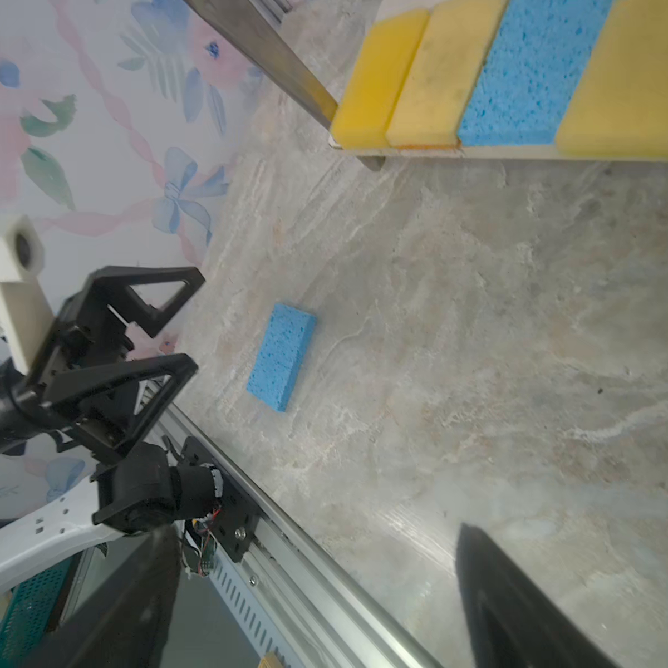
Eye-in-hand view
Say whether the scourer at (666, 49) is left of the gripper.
No
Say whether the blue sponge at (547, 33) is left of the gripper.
No
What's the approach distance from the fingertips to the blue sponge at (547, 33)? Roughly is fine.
About 26 centimetres
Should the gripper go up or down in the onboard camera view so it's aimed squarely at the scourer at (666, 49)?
Up
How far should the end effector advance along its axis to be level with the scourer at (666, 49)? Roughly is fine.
About 19 centimetres
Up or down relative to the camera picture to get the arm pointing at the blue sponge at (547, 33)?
Up
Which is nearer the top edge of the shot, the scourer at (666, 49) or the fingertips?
The scourer at (666, 49)
